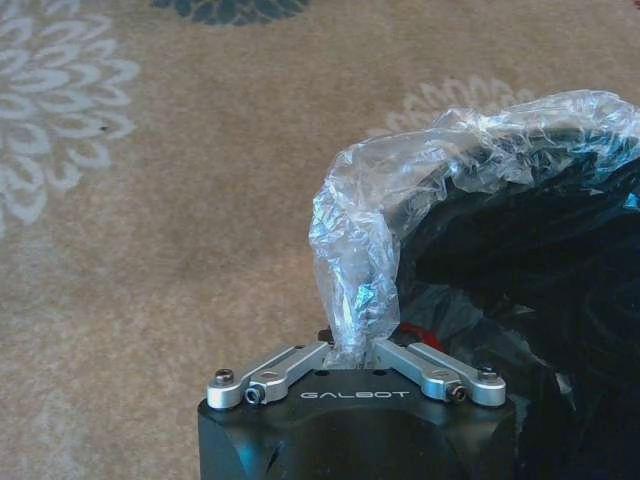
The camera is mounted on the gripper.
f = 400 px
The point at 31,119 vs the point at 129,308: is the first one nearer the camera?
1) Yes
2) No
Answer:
2
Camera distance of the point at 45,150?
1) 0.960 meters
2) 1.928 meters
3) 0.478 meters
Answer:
3
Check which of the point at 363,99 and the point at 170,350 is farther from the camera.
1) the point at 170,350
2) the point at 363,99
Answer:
2
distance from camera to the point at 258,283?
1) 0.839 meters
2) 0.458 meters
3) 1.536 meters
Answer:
2
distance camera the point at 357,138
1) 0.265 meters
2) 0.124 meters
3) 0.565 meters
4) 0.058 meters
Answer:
3
